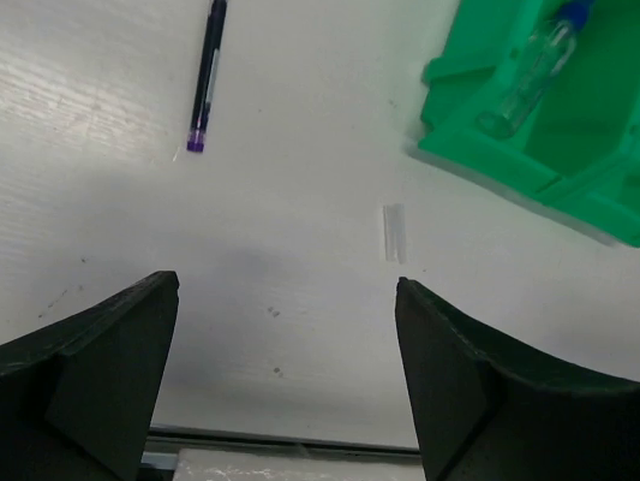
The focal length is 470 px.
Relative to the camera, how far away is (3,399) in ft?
0.209

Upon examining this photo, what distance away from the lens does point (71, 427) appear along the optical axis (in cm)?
8.3

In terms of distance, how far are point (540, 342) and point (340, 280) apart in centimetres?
20.9

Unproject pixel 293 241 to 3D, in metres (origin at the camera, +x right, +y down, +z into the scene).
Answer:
(-0.017, 0.000, 0.306)

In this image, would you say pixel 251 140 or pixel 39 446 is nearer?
pixel 39 446

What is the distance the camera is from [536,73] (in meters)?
0.334

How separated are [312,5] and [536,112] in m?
0.197

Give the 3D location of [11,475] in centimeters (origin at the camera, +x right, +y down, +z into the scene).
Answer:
(-4.6, 3.5, 6.8)

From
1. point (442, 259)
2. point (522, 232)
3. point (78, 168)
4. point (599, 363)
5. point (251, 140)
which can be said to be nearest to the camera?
point (78, 168)

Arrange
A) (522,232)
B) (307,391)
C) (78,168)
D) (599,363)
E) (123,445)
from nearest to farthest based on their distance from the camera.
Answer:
(123,445), (78,168), (307,391), (522,232), (599,363)

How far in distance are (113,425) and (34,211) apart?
0.184 metres

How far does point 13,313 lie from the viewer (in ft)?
0.802

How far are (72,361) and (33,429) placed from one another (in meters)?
0.014

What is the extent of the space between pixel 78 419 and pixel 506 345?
8.1 centimetres

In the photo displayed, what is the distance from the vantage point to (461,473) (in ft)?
0.284

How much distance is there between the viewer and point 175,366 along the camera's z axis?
0.286m

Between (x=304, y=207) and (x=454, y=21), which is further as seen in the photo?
(x=454, y=21)

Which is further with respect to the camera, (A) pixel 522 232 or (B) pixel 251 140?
(A) pixel 522 232

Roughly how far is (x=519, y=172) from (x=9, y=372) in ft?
1.064

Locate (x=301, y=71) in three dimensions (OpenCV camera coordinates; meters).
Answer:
(-0.011, -0.105, 0.291)

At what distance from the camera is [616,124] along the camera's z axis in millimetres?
312

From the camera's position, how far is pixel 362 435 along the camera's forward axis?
35.2 centimetres

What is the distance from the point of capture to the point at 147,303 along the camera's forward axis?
0.121m
